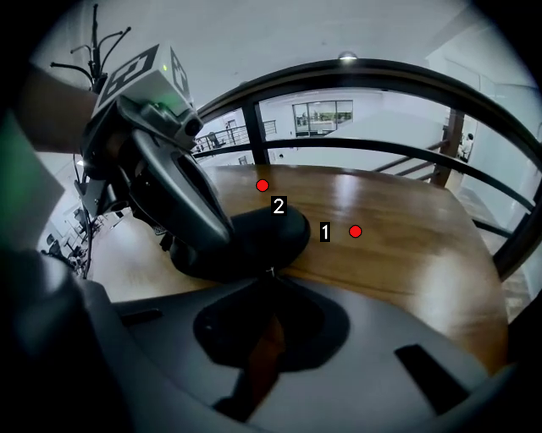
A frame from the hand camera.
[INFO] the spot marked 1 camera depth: 14.5 centimeters
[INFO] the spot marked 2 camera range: 29.5 centimeters
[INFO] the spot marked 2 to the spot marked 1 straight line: 21.6 centimeters
